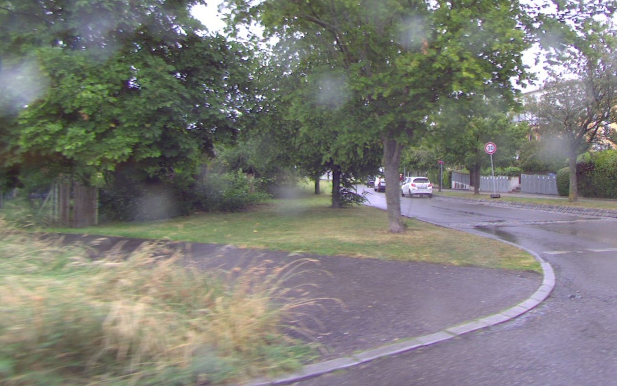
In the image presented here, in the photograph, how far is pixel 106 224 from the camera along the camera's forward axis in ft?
45.3

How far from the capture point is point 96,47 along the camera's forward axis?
12.8m

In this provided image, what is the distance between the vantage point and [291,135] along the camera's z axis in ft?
58.4

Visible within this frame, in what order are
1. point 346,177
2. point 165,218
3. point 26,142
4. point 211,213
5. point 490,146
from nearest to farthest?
point 26,142 < point 165,218 < point 211,213 < point 346,177 < point 490,146

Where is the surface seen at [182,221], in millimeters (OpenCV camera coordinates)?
(-3783, 806, 14557)

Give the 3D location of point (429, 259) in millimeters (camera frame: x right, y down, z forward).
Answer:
(2015, 1054, 7749)

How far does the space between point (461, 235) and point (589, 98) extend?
1118cm

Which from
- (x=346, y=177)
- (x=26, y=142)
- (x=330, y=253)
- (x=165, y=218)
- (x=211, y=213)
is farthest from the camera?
(x=346, y=177)

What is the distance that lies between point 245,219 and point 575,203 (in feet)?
40.5

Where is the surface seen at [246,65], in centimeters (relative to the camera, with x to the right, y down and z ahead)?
(-215, -426, 1636)

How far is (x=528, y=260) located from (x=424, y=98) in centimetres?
318

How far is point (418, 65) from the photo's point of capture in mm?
8274

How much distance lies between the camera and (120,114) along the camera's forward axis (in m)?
12.7

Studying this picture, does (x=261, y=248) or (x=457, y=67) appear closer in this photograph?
(x=457, y=67)

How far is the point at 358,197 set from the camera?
20100 mm

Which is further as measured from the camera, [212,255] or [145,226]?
[145,226]

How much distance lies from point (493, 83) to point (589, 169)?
1998cm

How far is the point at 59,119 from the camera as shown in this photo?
41.2ft

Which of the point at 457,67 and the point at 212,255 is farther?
the point at 212,255

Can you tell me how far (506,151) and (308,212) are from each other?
1523 cm

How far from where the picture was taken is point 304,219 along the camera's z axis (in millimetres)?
14740

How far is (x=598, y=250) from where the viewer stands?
8.74m

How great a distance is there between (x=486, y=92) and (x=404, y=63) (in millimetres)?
2184
